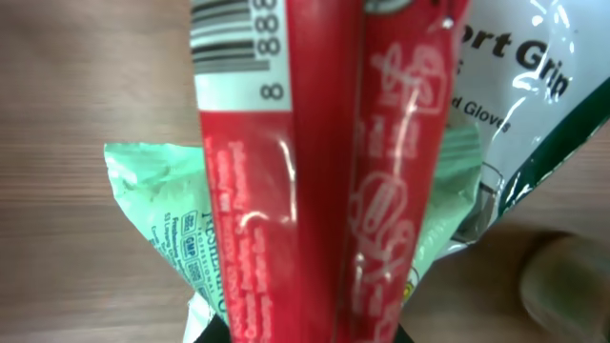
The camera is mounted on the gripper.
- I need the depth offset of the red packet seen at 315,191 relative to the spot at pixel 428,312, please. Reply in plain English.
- Estimated -150 millimeters.
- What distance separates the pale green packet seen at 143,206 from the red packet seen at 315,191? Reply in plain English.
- Roughly 76 millimeters in a straight line.
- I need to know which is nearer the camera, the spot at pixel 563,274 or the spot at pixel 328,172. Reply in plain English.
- The spot at pixel 328,172 is the nearer one.
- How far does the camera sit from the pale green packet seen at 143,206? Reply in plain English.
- 108 millimeters.
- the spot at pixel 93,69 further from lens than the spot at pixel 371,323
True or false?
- true
